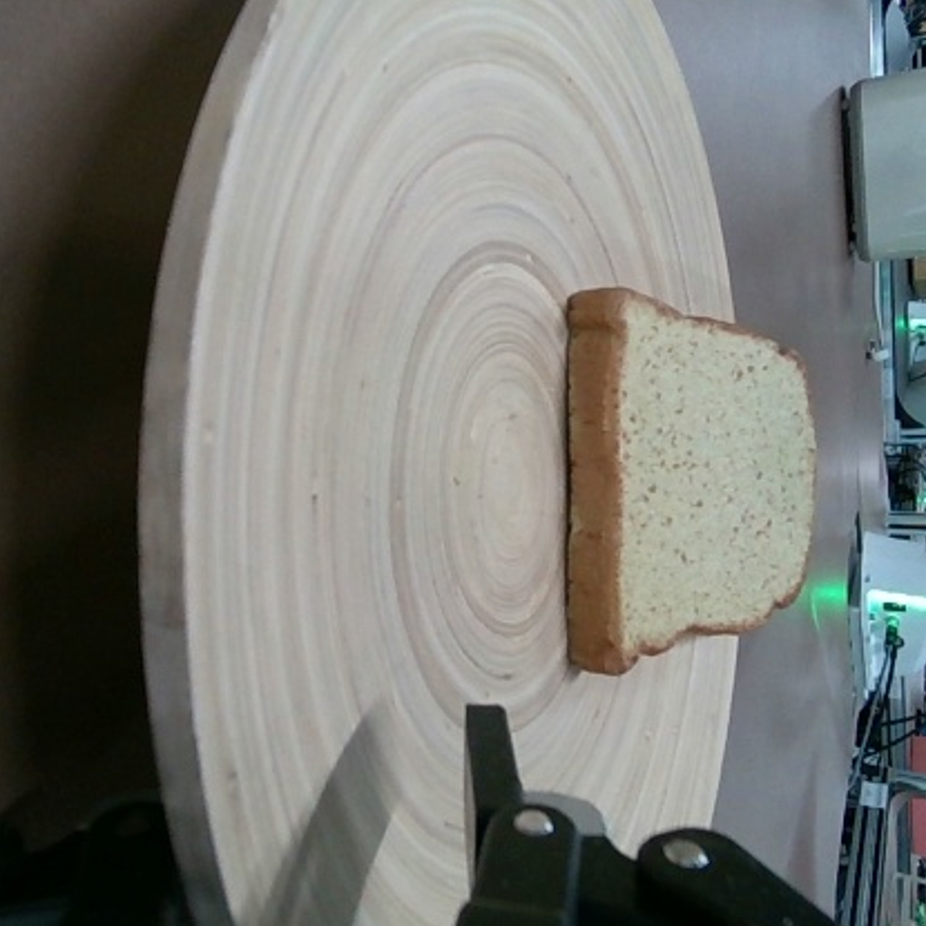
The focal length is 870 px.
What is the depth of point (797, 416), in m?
0.334
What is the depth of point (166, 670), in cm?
9.8
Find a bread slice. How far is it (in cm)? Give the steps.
Pixel: (690, 409)
Edge pixels: (690, 317), (690, 632)
Apparent size = 632 − 317 = 315 px
Physical size ≈ 10.3 cm
Distance from the camera = focal length × physical size / apparent size = 870 × 10.3 / 315 = 28.4 cm
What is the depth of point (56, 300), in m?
0.131
